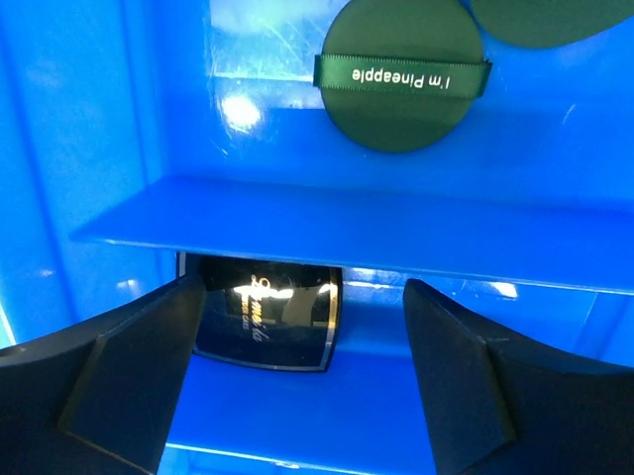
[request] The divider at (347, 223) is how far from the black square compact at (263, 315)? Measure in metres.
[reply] Best guess: 0.059 m.
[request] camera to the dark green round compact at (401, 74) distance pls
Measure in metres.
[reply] I'd estimate 0.124 m.
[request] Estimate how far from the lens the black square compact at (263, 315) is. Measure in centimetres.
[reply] That's 16.1 cm.
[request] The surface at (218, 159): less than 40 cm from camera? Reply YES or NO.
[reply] YES.
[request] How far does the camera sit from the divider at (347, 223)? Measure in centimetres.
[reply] I'd estimate 12.9 cm.
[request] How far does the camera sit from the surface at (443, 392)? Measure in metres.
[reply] Roughly 0.104 m.
